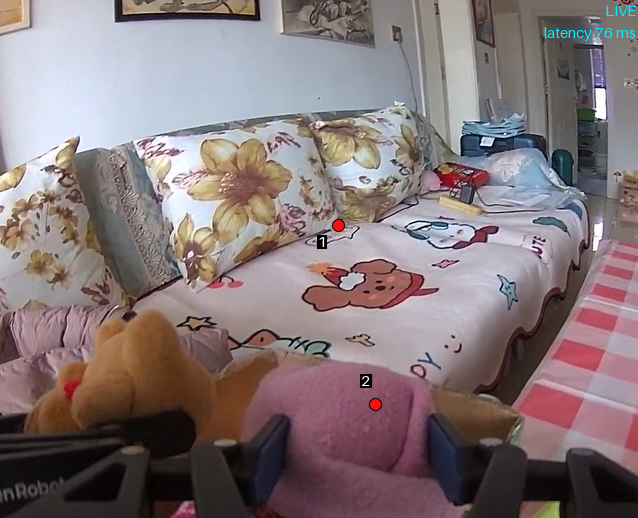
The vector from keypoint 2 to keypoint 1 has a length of 1202 millimetres.
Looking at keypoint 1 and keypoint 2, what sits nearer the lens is keypoint 2.
